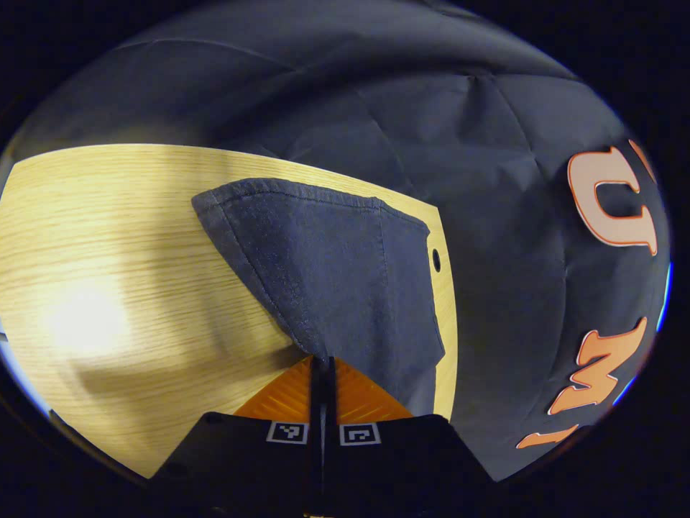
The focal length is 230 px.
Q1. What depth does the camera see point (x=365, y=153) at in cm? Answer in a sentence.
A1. The depth is 67.8 cm.

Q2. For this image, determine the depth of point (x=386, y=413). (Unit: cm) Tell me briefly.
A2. Around 7.8 cm.

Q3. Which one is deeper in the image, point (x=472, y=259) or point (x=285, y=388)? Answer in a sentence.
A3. That would be point (x=472, y=259).

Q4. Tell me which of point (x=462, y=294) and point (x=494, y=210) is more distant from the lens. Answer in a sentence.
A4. Point (x=462, y=294), it's more distant.

